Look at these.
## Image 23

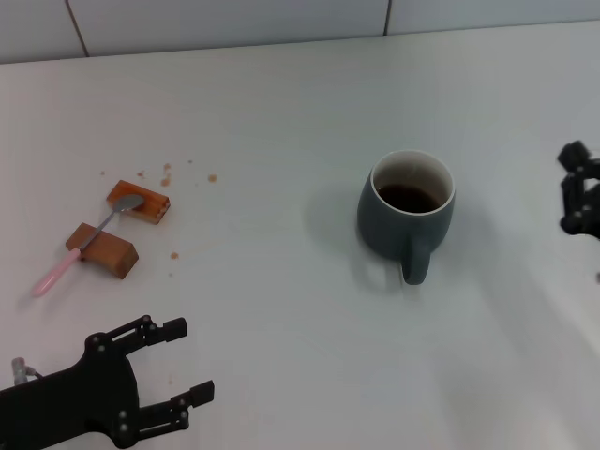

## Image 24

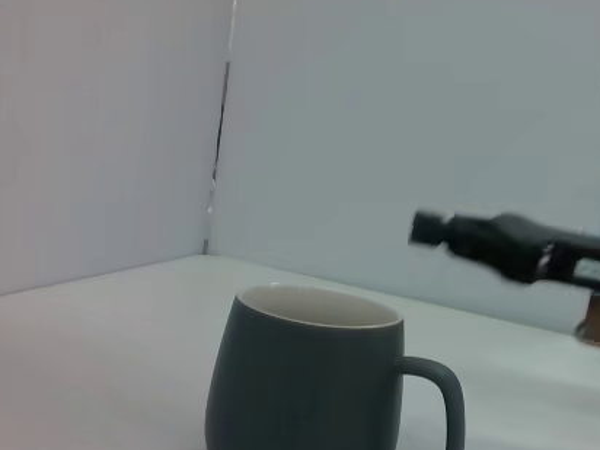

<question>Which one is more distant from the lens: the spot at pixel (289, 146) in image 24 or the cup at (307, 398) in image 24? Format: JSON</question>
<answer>{"answer": "spot at pixel (289, 146) in image 24"}</answer>
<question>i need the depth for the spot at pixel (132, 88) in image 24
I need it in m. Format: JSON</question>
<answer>{"answer_m": 0.773}</answer>
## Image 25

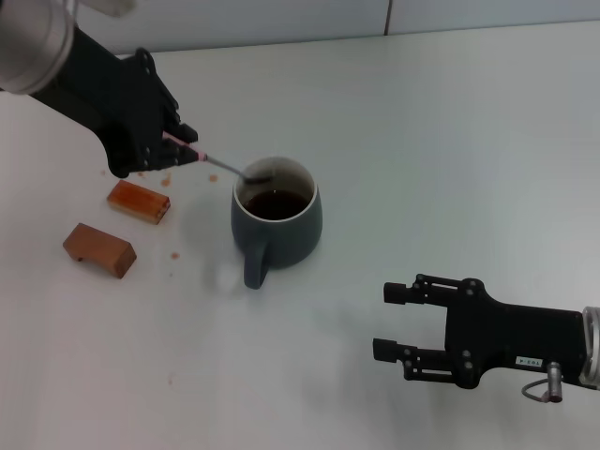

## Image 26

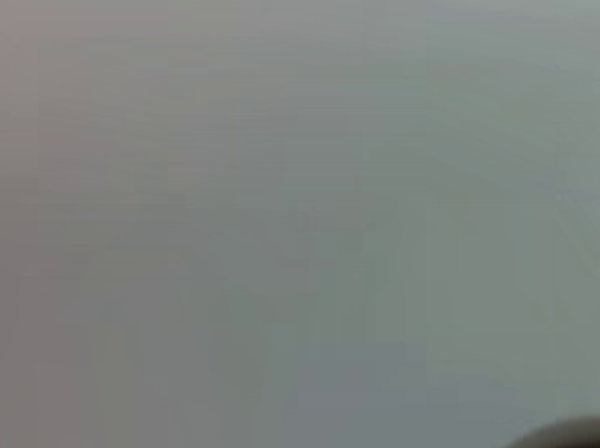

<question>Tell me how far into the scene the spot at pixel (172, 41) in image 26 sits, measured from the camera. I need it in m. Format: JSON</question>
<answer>{"answer_m": 0.526}</answer>
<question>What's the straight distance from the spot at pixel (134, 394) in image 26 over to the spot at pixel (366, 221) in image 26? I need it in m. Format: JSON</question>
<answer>{"answer_m": 0.105}</answer>
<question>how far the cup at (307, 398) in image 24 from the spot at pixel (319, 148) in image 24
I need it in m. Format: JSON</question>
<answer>{"answer_m": 0.541}</answer>
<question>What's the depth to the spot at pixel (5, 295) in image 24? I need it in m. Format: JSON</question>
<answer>{"answer_m": 0.691}</answer>
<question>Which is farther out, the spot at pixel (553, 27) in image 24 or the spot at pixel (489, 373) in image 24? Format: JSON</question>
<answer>{"answer": "spot at pixel (553, 27) in image 24"}</answer>
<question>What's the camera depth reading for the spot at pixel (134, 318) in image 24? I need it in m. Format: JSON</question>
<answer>{"answer_m": 0.682}</answer>
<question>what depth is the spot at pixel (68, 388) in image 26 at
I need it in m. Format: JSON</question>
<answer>{"answer_m": 0.458}</answer>
